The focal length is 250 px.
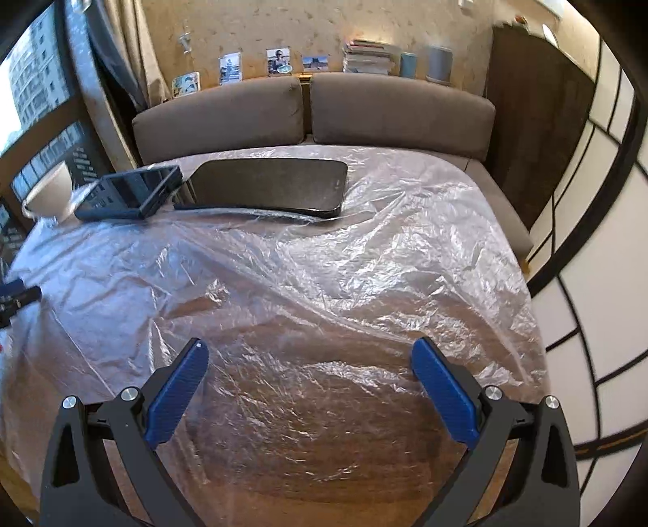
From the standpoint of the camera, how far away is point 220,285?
138mm

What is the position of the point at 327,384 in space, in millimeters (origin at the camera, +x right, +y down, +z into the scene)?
(7, 50, 104)

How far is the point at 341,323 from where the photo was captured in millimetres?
121

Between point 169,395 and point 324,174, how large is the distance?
0.583 ft

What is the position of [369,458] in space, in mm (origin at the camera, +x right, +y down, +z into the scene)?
(24, 79, 83)

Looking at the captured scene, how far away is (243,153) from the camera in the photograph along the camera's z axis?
23.3cm

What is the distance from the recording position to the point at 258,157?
0.736 feet

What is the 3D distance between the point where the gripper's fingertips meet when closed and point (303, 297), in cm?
2.4

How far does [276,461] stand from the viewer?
8.4 cm

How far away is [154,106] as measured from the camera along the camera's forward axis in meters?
0.944

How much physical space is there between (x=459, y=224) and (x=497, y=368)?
0.104 metres

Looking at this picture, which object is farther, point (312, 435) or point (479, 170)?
point (479, 170)

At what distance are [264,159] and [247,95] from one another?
991 mm

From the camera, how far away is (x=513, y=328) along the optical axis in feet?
0.355

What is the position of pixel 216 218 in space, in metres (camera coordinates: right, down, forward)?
(-0.072, -0.041, 0.172)

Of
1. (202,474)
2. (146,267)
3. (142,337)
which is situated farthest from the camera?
(146,267)

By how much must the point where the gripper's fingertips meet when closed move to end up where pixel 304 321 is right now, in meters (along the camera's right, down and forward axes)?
(-0.005, -0.013, -0.006)

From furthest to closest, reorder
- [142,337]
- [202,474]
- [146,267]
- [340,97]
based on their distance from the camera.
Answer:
[340,97] > [146,267] > [142,337] > [202,474]

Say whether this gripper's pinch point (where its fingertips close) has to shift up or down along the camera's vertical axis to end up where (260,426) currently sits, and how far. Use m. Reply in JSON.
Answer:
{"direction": "down", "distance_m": 0.031}

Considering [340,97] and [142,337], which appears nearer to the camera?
[142,337]

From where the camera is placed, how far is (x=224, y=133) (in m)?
1.002

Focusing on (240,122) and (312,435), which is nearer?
(312,435)

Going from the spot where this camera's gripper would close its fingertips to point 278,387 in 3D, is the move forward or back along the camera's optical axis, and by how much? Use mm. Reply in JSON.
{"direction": "back", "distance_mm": 25}

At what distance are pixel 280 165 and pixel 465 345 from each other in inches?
7.51

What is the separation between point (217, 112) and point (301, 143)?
0.438m

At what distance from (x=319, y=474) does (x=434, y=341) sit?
84 mm

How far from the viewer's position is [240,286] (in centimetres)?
13.7
